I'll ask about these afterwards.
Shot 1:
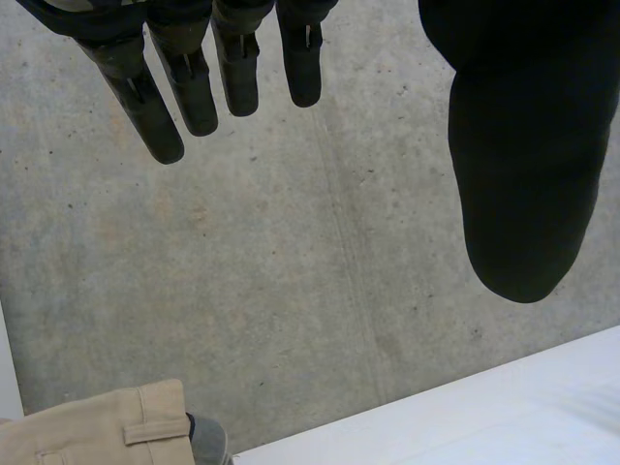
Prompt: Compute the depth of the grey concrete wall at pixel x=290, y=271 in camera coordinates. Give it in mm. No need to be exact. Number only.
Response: 680

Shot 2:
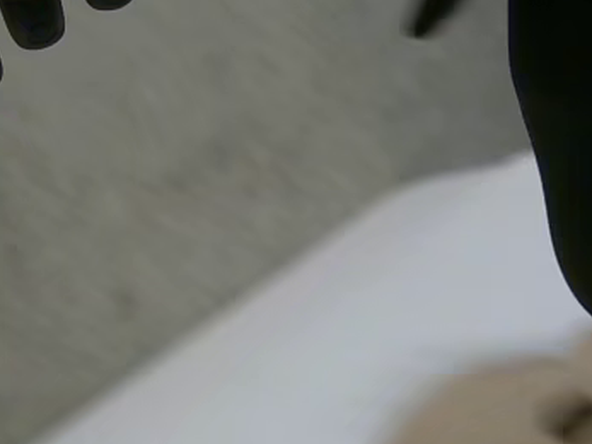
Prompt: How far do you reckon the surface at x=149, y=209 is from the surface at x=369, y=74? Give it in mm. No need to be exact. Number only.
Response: 394

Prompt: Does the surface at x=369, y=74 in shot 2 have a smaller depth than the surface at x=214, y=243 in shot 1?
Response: no

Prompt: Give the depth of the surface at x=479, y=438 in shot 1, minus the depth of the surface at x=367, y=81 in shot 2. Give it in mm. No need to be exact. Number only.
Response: -423

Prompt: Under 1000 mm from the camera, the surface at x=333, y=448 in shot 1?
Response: yes

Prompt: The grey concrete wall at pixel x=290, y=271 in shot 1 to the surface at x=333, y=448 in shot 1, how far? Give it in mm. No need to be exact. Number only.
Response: 290

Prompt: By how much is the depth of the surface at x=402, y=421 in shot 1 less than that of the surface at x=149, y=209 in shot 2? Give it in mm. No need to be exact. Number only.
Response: 98

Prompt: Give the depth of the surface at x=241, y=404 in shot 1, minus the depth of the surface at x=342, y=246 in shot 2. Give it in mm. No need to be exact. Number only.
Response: -149

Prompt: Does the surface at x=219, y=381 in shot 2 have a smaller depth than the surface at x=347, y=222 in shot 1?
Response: yes

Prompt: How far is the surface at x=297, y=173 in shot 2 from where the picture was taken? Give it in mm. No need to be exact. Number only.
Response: 844

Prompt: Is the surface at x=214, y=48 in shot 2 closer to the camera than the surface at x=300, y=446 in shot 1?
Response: no

